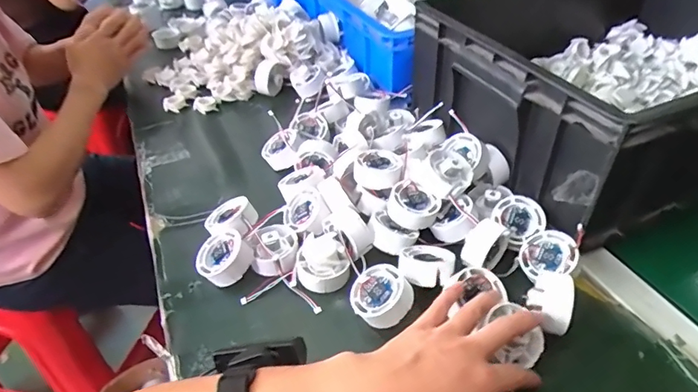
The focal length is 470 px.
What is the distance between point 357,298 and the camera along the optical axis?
1.457ft

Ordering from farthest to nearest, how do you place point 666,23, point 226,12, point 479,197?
1. point 226,12
2. point 666,23
3. point 479,197

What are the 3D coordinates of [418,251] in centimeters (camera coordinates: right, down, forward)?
(7.1, 5.6, 48.1)

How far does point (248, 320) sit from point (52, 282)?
0.549 metres

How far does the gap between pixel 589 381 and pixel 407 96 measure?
0.458m

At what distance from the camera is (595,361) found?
40.8 centimetres

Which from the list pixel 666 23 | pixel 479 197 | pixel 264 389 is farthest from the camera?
pixel 666 23

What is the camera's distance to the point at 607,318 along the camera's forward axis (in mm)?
441

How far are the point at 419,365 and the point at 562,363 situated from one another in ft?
0.542

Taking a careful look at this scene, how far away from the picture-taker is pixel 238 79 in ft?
2.629

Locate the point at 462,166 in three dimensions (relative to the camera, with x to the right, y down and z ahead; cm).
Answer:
(12.3, -3.2, 51.1)

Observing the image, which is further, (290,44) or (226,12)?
(226,12)

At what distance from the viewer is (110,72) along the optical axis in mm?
849

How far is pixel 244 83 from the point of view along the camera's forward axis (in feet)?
2.588

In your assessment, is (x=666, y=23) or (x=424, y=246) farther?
(x=666, y=23)

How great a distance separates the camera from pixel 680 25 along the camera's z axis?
2.440 feet

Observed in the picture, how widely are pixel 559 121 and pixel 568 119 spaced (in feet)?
0.042

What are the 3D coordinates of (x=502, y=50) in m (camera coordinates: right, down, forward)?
(0.159, -0.150, 0.489)

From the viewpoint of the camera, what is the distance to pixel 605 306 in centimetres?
45.1

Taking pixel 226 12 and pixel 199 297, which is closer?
pixel 199 297

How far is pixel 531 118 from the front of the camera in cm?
50.1

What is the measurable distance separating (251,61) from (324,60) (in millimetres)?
126

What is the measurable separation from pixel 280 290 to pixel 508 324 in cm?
22.3
